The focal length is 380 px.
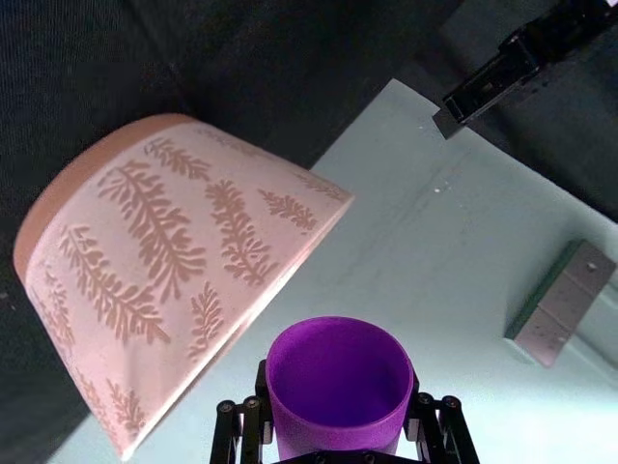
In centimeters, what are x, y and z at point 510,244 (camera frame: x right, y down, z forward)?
(42.3, 2.4, 79.2)

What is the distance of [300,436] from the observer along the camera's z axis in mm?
128

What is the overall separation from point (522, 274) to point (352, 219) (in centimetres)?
37.2

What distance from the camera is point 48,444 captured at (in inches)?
13.69

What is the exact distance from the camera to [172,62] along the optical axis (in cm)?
12.9

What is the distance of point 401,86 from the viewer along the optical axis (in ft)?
2.708

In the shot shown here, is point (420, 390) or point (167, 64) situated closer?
point (167, 64)

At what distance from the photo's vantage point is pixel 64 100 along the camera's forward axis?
10.4 centimetres

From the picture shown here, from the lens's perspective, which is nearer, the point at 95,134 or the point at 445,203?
the point at 95,134

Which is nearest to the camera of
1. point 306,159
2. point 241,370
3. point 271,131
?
point 271,131

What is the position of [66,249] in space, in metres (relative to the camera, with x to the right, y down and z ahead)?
(-0.075, 0.005, 0.117)

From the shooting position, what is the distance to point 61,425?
0.337m

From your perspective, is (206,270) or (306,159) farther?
(306,159)

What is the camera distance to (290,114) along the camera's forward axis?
268mm

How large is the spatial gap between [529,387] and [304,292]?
48.8cm

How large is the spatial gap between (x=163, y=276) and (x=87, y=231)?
0.102ft

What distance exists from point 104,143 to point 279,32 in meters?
0.097

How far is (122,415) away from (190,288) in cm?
4.4

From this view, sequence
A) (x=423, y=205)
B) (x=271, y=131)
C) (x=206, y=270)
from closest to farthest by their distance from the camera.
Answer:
(x=206, y=270)
(x=271, y=131)
(x=423, y=205)

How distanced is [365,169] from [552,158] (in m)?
0.358

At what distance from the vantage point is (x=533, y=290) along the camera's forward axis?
78.1 centimetres

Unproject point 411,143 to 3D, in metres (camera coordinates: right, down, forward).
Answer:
(0.220, -0.190, 0.808)

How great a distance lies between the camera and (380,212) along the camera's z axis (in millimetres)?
784
